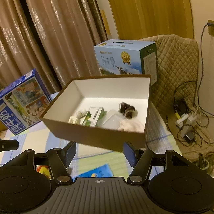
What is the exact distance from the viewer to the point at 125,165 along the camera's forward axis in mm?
320

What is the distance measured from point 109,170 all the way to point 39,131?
372mm

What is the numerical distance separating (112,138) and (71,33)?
55.19 inches

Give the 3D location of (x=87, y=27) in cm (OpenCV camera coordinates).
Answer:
(-20.2, -88.1, 114.5)

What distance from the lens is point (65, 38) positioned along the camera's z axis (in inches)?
48.43

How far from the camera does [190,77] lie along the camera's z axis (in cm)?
65.7

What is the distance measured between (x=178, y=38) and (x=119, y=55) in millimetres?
408

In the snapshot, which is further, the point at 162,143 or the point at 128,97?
the point at 128,97

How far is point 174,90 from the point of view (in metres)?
0.718

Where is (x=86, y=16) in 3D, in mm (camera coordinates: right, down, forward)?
(-208, -993, 1076)

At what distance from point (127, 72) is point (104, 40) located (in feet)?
3.321

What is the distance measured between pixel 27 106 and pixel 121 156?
45.1 centimetres

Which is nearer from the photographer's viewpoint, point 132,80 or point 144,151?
point 144,151

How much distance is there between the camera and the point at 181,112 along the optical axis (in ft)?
2.423

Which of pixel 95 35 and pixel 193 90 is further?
pixel 95 35

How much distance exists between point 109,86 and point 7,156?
1.968 ft

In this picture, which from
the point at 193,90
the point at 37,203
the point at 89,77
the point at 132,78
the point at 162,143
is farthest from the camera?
the point at 193,90

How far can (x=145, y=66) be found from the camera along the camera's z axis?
446 mm

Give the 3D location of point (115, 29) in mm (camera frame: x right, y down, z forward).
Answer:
(52, -429, 581)

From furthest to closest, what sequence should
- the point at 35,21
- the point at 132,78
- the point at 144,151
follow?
the point at 35,21 → the point at 132,78 → the point at 144,151

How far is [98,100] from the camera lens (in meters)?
0.563

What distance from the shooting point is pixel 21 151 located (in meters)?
0.432

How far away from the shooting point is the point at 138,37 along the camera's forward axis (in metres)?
0.574
